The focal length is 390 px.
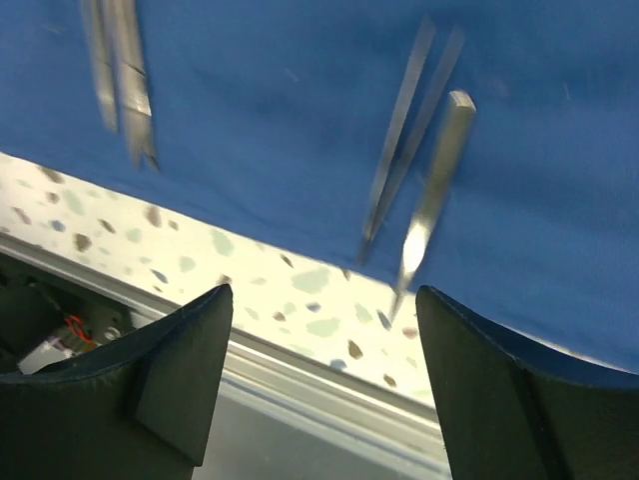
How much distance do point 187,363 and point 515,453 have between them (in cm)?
7.7

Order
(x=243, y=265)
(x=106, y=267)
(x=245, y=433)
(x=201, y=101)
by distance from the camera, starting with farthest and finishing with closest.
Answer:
(x=245, y=433)
(x=106, y=267)
(x=243, y=265)
(x=201, y=101)

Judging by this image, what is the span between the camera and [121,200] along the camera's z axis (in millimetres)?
296

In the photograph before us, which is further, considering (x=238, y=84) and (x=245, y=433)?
(x=245, y=433)

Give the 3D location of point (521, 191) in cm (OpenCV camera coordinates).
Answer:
(9.1, -2.6, 18.4)

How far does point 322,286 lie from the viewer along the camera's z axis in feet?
0.903

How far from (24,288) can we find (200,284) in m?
0.192

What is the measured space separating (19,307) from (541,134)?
0.434 m

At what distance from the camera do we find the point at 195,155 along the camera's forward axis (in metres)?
0.234

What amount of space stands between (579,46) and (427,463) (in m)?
0.339

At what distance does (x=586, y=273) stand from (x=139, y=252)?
0.314 meters

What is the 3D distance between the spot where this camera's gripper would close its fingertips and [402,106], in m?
0.094

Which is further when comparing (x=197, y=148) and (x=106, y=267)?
(x=106, y=267)

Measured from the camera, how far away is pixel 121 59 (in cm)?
21.3

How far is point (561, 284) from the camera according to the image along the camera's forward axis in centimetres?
20.2

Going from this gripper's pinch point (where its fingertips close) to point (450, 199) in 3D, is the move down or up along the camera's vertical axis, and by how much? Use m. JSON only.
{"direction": "up", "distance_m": 0.041}

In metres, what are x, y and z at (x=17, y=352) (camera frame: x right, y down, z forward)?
(-0.278, 0.095, 0.347)

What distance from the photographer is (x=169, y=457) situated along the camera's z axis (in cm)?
9.0

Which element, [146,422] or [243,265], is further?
[243,265]

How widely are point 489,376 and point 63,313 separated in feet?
1.422

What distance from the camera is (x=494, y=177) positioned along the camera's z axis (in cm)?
18.4

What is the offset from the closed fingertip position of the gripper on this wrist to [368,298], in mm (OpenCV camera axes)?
(30, 18, 118)

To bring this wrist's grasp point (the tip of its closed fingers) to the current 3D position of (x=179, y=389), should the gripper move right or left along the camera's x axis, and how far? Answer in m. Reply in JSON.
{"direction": "left", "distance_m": 0.035}

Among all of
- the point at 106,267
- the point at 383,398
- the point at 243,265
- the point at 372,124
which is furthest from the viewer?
the point at 106,267

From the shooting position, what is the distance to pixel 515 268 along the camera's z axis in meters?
0.206

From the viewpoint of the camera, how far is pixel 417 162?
191 millimetres

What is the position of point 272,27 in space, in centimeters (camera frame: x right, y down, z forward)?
(-2.6, -10.1, 18.0)
